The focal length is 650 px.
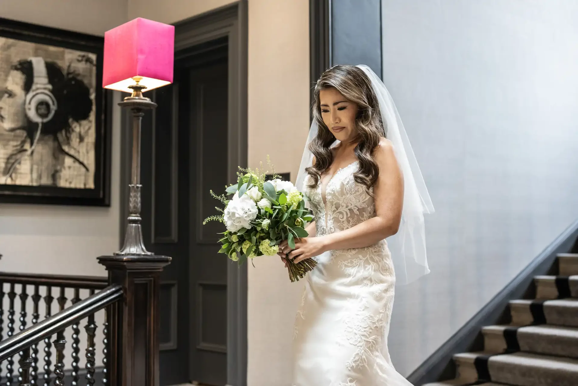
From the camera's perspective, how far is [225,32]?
4.50 meters

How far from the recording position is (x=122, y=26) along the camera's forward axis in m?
3.50

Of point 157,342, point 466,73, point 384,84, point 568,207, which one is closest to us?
point 157,342

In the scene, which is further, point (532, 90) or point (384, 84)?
point (532, 90)

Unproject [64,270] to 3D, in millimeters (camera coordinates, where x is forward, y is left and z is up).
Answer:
(5090, 1760, -609)

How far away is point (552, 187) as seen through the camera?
18.4ft

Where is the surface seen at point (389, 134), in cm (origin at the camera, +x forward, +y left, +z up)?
(281, -44, 25)

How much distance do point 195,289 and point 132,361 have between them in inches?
83.9

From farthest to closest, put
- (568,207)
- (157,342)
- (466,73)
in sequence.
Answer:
(568,207) > (466,73) > (157,342)

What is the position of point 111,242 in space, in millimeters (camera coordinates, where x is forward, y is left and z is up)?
(5355, 1468, -412)

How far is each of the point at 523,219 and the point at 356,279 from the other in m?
3.15

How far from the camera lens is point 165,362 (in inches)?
204

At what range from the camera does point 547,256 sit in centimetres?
531

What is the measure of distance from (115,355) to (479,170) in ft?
9.70

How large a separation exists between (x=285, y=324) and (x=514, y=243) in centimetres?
220

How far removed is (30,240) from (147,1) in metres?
2.12

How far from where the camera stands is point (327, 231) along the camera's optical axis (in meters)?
2.72

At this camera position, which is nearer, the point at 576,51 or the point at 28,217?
the point at 28,217

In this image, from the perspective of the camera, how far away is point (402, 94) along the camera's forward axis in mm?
4215

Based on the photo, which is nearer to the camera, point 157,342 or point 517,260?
point 157,342

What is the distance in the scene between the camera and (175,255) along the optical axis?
5.33m

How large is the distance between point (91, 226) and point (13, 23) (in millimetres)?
1653

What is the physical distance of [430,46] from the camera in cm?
446
